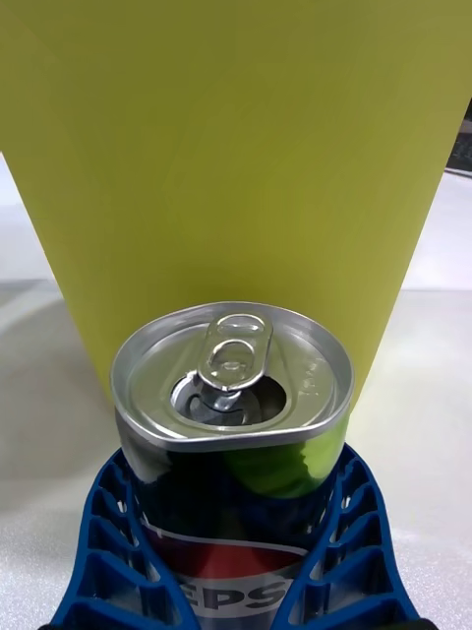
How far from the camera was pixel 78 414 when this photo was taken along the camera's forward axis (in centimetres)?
20.8

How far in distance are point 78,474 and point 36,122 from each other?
0.147m

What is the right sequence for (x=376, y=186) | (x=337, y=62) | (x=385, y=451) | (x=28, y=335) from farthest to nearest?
1. (x=28, y=335)
2. (x=385, y=451)
3. (x=376, y=186)
4. (x=337, y=62)

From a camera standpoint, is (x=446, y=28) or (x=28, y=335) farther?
(x=28, y=335)

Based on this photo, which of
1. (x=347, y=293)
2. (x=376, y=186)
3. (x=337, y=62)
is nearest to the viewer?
(x=337, y=62)

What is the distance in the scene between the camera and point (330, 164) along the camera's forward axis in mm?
103

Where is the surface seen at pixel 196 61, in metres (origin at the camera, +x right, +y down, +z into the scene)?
(-0.008, -0.056, 0.084)

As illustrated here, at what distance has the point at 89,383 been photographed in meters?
0.228

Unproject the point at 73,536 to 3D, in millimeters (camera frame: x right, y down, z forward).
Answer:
(-64, 88, 154)

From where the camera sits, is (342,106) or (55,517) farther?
(55,517)

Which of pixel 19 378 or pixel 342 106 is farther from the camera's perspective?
pixel 19 378

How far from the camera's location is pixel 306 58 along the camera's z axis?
0.278ft

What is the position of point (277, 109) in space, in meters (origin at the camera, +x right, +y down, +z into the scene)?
(0.011, -0.050, 0.091)

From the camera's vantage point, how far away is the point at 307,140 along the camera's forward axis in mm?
97

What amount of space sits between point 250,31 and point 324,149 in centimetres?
3.2

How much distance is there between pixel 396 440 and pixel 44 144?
192 millimetres

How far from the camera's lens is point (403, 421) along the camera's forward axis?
20.0 cm

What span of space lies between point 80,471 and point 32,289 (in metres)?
0.198

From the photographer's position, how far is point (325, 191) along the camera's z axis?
107 mm

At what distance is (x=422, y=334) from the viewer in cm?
26.3

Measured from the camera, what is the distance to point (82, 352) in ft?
0.828

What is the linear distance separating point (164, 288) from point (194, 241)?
0.020m

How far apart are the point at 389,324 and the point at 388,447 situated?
0.112 m
